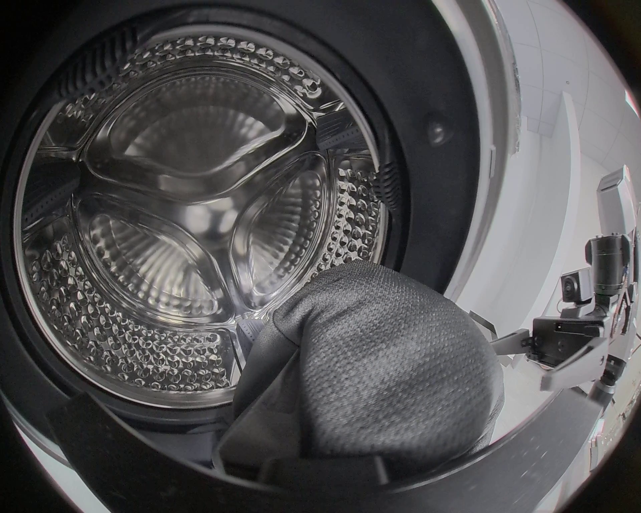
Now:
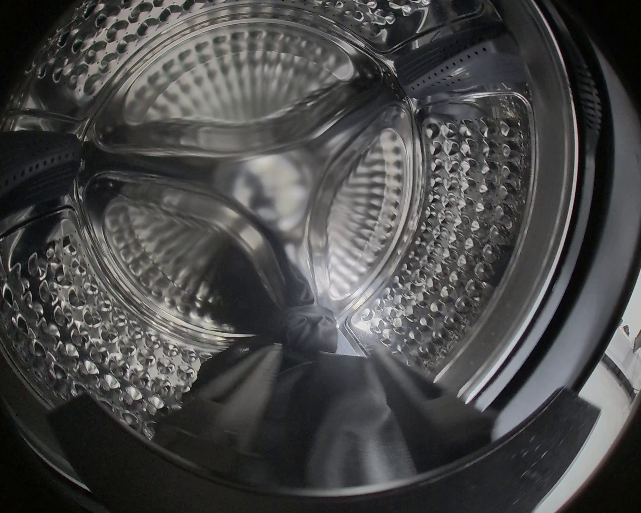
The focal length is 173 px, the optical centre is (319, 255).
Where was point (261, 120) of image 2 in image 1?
[204, 173]
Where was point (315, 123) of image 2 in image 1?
[242, 174]
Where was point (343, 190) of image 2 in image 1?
[262, 218]
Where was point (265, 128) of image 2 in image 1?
[206, 179]
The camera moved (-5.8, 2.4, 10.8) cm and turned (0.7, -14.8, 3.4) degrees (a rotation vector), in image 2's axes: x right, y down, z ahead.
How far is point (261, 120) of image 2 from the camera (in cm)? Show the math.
In image 1: (204, 173)
Lens distortion: too large to triangulate
Depth: about 13.8 cm
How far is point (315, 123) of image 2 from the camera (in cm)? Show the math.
In image 1: (242, 174)
Lens distortion: too large to triangulate
Depth: about 16.0 cm
